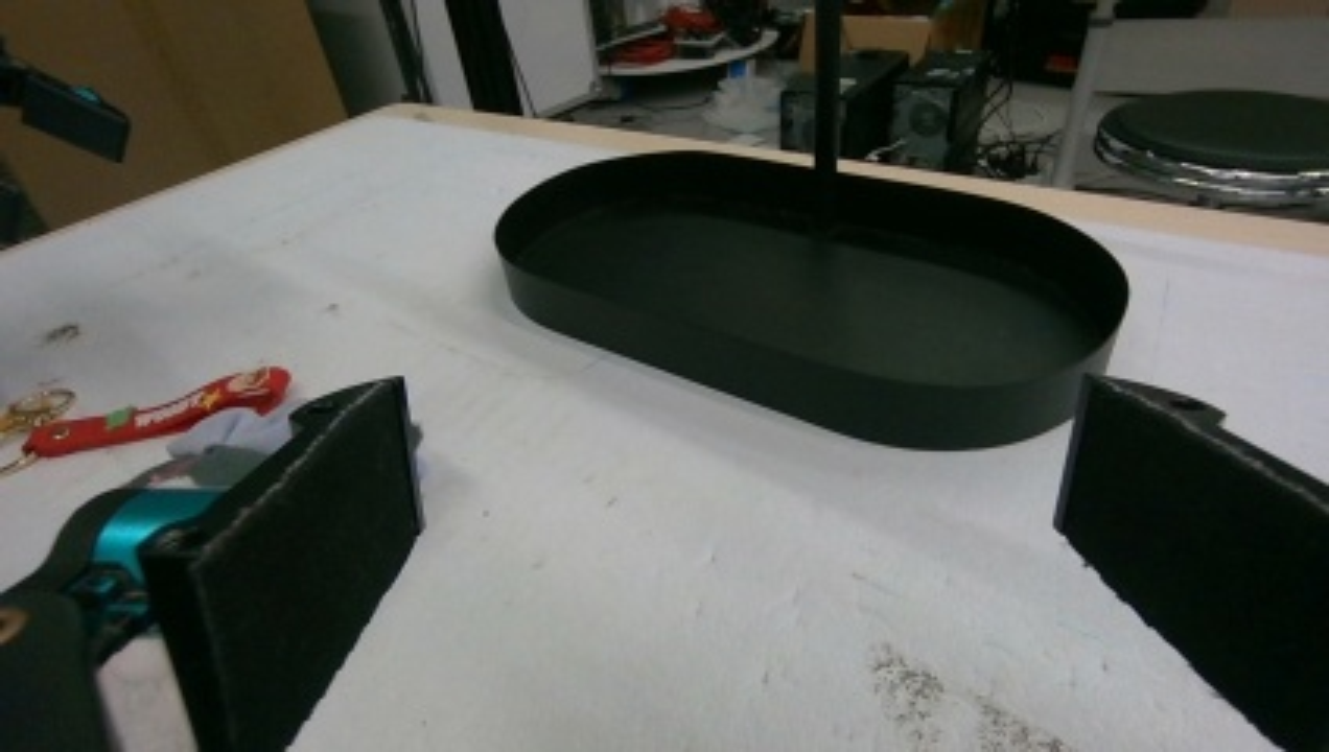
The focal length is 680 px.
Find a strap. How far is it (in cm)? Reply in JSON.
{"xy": [155, 412], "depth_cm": 30.5}
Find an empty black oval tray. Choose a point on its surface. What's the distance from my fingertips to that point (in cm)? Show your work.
Where the fingertips would meet: at (717, 415), depth ≈ 11.2 cm
Empty black oval tray: at (816, 383), depth ≈ 24.3 cm
Forward = object depth − fingertip depth = 24.3 − 11.2 = 13.1 cm
Right of the fingertips ≈ 4.6 cm
Down from the fingertips ≈ -0.3 cm
Distance = √(forward² + right² + down²) = √(13.1² + 4.6² + (-0.3)²) = 13.9 cm
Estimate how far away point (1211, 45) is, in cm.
141.6
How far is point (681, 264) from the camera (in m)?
0.362
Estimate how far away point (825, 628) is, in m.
0.189
